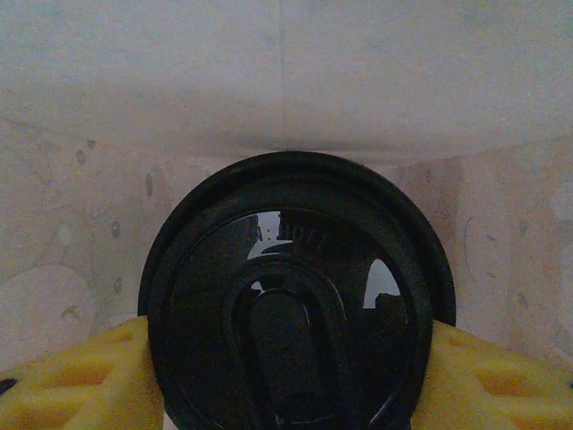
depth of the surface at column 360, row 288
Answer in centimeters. It's 8.2 centimeters away.
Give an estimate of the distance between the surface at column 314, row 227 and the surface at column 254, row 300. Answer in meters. That's roughly 0.022 meters.
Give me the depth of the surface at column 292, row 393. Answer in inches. Close to 3.2 inches.
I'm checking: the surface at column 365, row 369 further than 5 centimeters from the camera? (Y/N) Y.
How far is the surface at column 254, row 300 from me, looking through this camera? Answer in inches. Looks like 3.2 inches.
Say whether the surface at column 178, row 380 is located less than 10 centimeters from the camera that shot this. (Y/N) Y.
